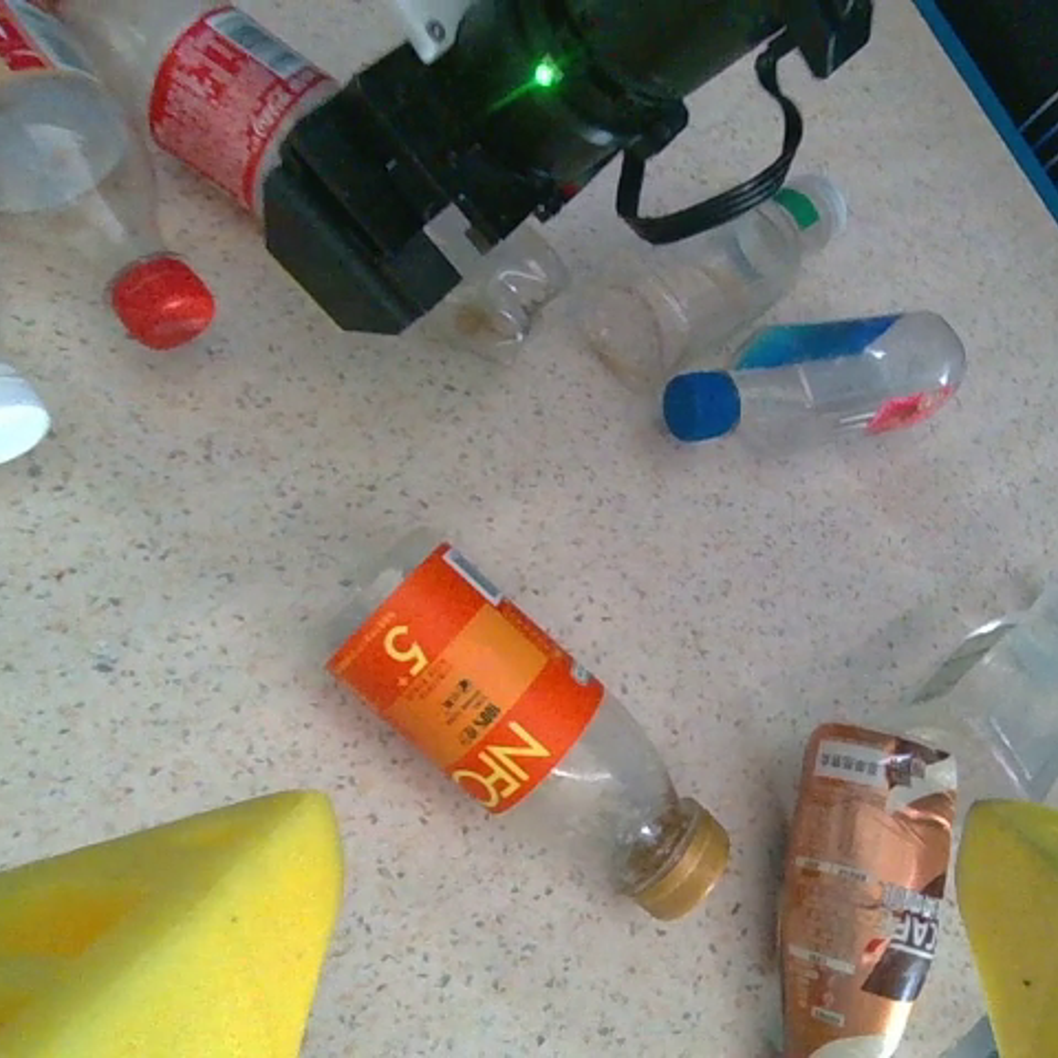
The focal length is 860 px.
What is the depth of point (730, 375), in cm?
38.3
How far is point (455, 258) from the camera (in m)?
0.277
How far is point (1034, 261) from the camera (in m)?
0.588
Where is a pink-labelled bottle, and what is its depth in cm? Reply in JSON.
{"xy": [34, 142], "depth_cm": 28.3}
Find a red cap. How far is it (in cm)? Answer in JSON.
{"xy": [162, 298], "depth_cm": 28.8}
